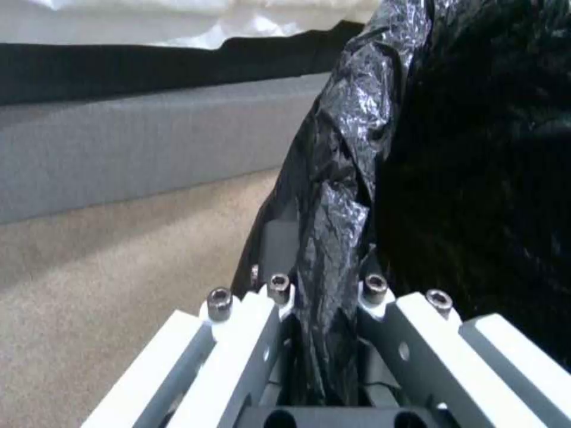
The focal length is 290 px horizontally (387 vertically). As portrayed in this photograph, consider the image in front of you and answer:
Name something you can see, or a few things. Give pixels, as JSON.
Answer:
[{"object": "crinkled black liner", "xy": [333, 238]}]

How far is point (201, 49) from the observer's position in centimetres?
41.3

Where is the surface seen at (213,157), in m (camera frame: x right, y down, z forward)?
(-0.141, -0.084, 0.554)

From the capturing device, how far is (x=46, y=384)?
1.132 ft

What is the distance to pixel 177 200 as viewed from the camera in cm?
56.4

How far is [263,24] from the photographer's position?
441 millimetres

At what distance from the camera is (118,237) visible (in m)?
0.481

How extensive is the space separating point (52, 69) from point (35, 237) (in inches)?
8.77

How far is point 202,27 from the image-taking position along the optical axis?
14.11 inches

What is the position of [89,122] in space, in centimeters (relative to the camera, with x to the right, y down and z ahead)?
(-25.2, -8.8, 36.5)

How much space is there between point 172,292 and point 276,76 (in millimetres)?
360

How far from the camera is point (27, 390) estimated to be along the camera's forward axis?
33.6 cm

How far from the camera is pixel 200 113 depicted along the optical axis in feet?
1.527

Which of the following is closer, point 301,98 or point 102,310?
point 102,310

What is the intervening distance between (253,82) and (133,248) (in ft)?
0.995

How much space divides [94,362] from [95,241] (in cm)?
15.4

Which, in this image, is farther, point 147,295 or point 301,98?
point 301,98

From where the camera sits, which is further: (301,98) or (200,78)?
(301,98)
